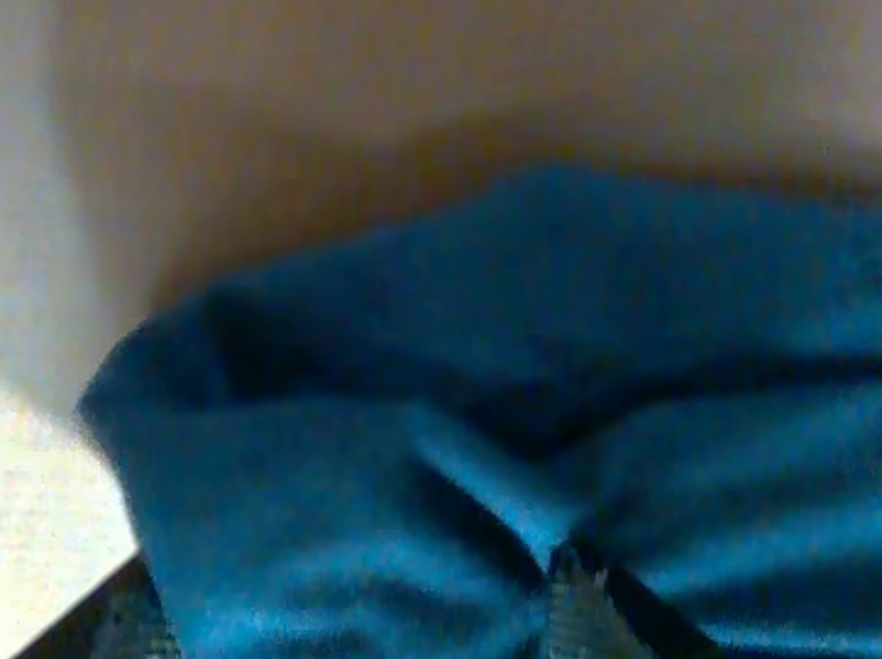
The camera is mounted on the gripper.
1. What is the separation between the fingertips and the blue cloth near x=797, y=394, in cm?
roughly 5.7cm
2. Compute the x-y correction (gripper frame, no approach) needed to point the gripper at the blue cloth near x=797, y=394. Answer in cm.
right 5.2cm / up 2.1cm
